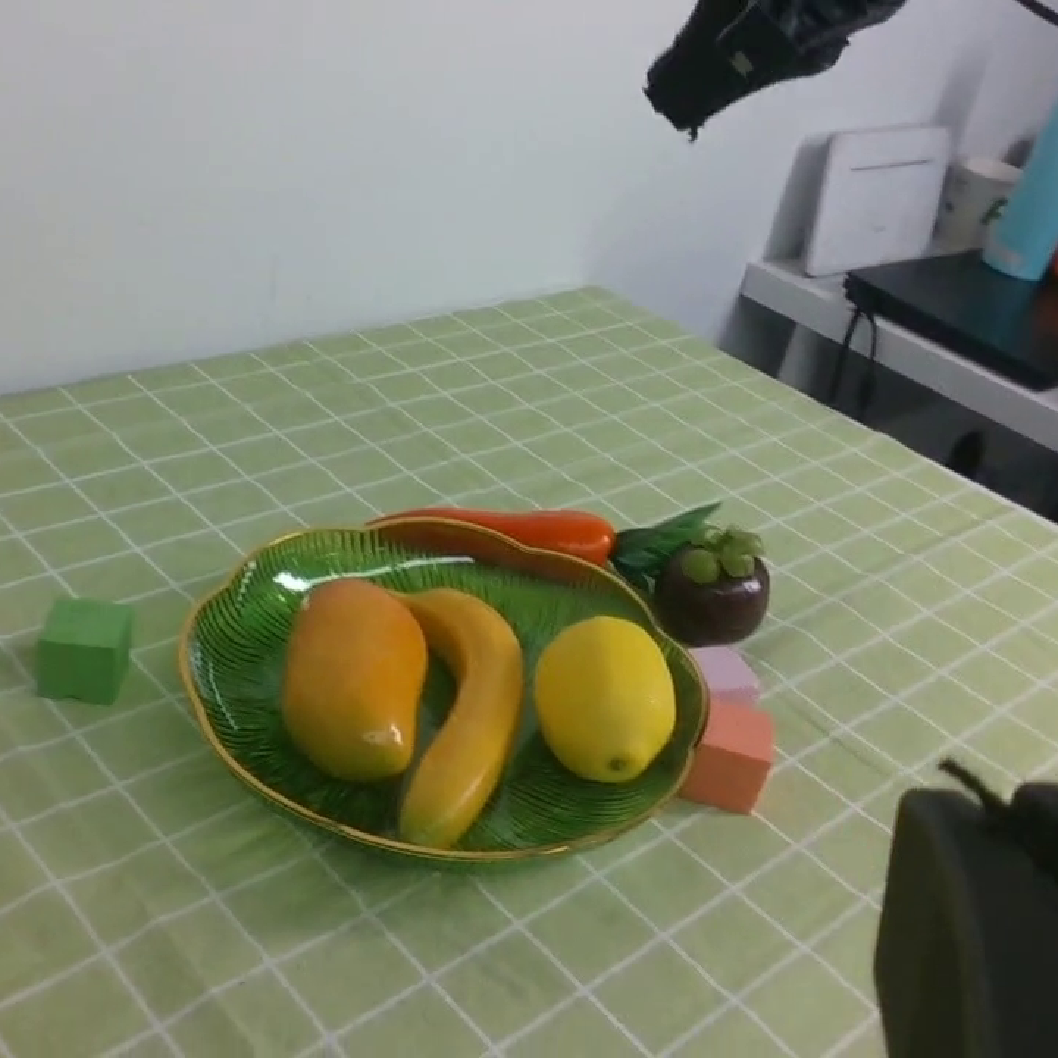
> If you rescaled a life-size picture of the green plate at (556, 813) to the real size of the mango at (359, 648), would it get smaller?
yes
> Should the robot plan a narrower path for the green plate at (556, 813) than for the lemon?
no
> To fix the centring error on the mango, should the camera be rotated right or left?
left
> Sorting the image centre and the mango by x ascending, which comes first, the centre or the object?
the object
